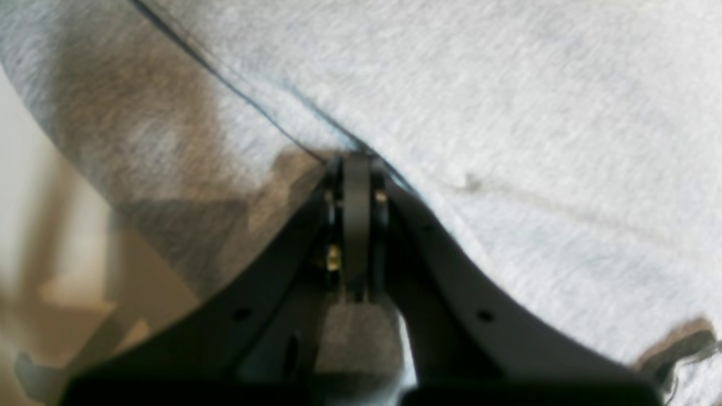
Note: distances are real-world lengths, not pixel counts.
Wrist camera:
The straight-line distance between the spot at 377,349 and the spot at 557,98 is 13cm.
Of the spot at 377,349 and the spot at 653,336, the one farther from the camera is the spot at 653,336.
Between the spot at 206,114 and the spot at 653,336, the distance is 20cm.
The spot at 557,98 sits 14cm from the camera.
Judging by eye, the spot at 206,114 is 12cm from the camera.
